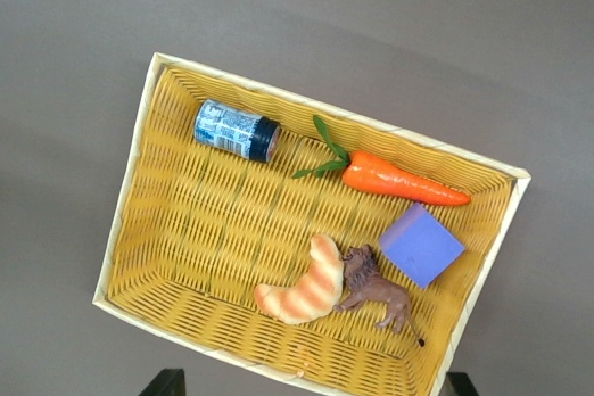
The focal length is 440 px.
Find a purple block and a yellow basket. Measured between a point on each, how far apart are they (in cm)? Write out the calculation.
Purple block: pixel (418, 242), depth ≈ 44.8 cm
Yellow basket: pixel (211, 222), depth ≈ 51.6 cm
Offset across the image ≈ 23.3 cm
Depth offset = 51.6 - 44.8 = 6.8 cm
Distance = √(offset across the image² + depth offset²) = √(23.3² + 6.8²) = 24.3 cm
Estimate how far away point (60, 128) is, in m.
0.510
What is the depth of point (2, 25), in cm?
49.3
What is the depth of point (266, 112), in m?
0.466
